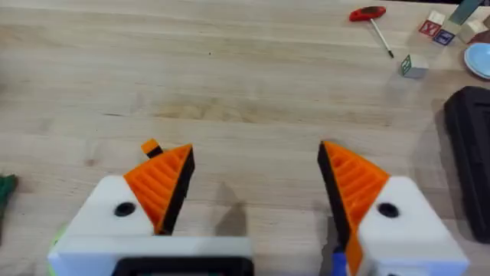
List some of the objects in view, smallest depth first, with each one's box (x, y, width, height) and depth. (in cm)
1. orange and black block: [124, 140, 71, 95]; 14.1 cm
2. black plastic case: [444, 87, 46, 156]; 42.1 cm
3. wooden alphabet block: [400, 54, 29, 24]; 49.0 cm
4. wooden alphabet block: [433, 20, 28, 26]; 52.9 cm
5. wooden alphabet block: [458, 20, 30, 24]; 53.2 cm
6. wooden alphabet block: [419, 11, 27, 26]; 53.9 cm
7. blue object: [433, 29, 22, 16]; 54.0 cm
8. red screwdriver: [349, 6, 45, 52]; 56.7 cm

